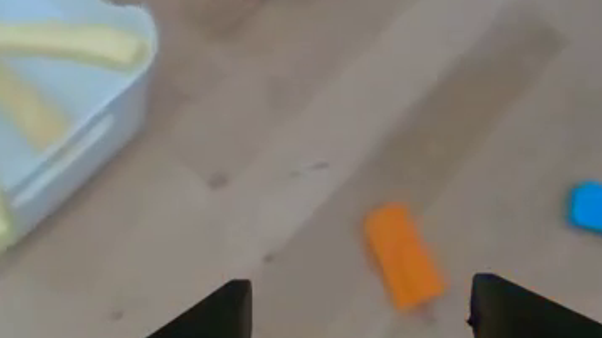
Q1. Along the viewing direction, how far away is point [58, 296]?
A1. 27.2 centimetres

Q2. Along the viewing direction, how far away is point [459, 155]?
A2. 34.2 centimetres

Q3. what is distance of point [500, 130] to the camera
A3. 35.3 centimetres

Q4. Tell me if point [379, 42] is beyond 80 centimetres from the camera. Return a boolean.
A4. False

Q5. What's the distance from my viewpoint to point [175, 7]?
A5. 33.1 centimetres

